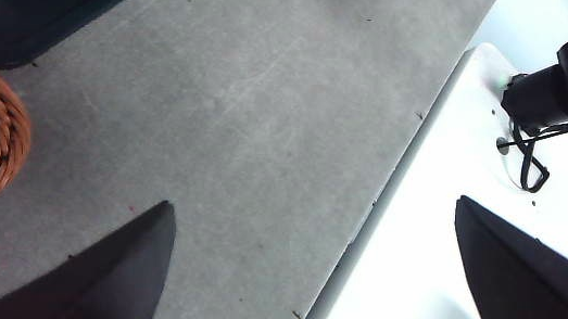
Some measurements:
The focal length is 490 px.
> To move the black tray at (22, 3) toward the middle of the image, do I slide it left or right?
Right.
> Compared with panning left, does panning the camera right carry more or less chance of the black tray at (22, 3) blocking the middle of the view?
Less.
